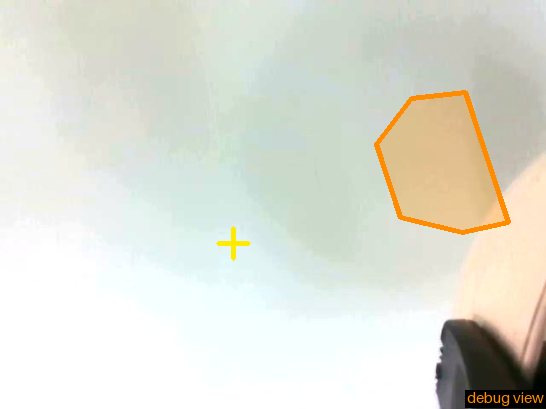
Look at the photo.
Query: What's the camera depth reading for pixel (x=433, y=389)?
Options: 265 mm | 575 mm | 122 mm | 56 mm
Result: 265 mm
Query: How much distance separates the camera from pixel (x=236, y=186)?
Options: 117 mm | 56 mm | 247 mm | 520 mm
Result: 247 mm
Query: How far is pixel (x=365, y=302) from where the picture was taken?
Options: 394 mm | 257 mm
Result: 257 mm
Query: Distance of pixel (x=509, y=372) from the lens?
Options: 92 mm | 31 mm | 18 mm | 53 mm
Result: 92 mm
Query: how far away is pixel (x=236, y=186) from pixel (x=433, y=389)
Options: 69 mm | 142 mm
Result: 142 mm
